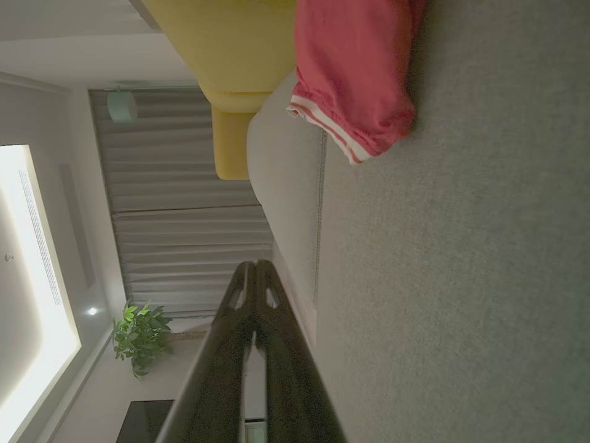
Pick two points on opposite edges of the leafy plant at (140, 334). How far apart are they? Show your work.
Actual size ≈ 69.5 cm
Endpoints: (115, 355), (164, 316)
Apparent size = √((164 - 115)² + (355 - 316)²) = 63 px
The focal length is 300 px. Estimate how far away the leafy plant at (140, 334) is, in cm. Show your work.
Depth = focal length · actual size / apparent size = 300 · 69.5 / 63 = 331.0 cm
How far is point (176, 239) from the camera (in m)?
3.936
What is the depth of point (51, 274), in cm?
290.3
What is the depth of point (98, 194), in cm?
361.9
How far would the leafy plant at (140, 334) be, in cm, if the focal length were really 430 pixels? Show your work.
Depth = focal length · actual size / apparent size = 430 · 69.5 / 63 = 474.4 cm
